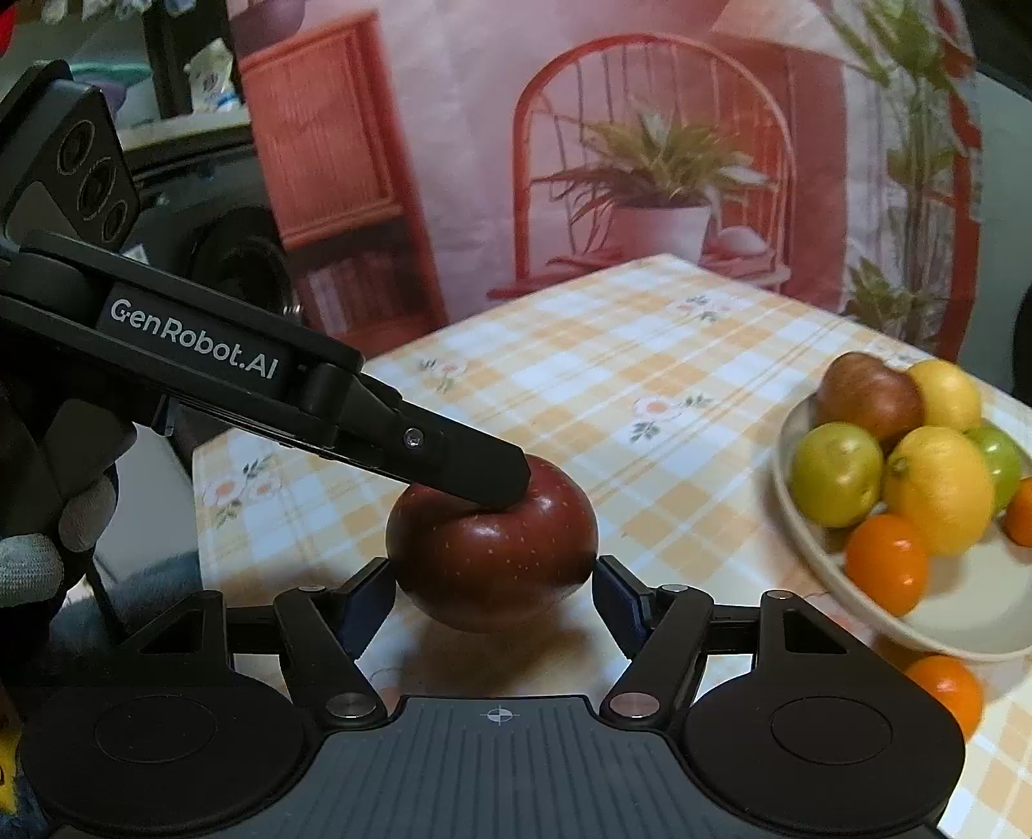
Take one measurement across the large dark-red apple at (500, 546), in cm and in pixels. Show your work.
Actual size ≈ 5.9 cm
Edges: (395, 574), (596, 521)
Apparent size = √((596 − 395)² + (574 − 521)²) = 208 px
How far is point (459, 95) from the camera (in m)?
0.48
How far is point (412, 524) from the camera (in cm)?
12.9
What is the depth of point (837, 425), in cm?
17.7
